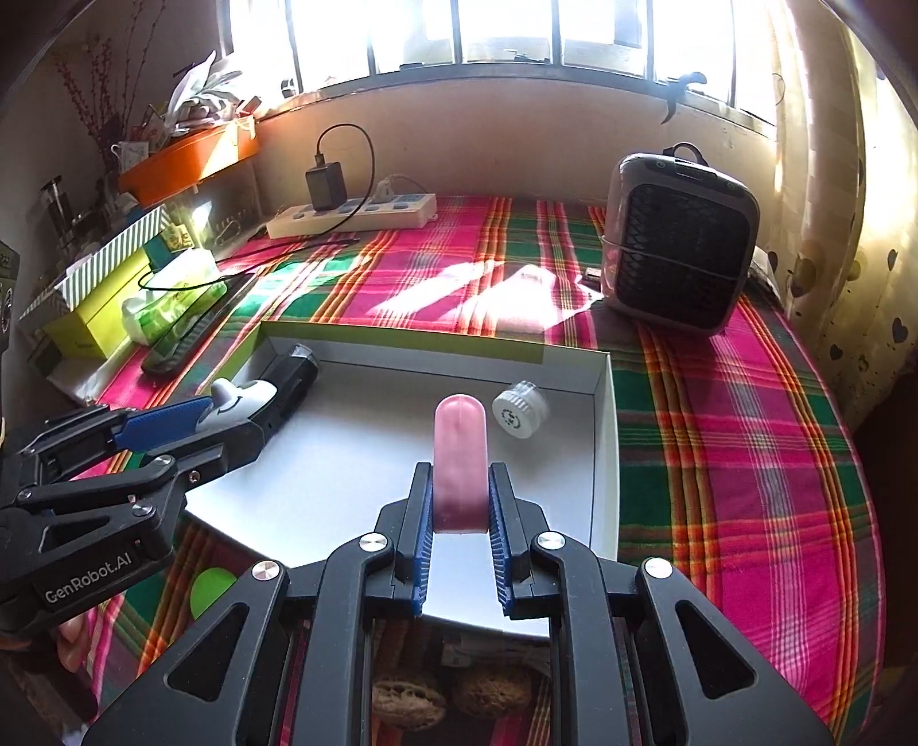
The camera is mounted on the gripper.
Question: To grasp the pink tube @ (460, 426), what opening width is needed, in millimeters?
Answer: about 17 mm

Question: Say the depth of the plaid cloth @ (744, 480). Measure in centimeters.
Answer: about 15.5 cm

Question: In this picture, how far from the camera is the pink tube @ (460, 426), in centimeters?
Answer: about 11.6 cm

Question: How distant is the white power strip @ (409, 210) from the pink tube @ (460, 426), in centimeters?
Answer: about 36.1 cm

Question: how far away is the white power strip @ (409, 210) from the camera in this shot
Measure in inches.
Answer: about 15.4 in

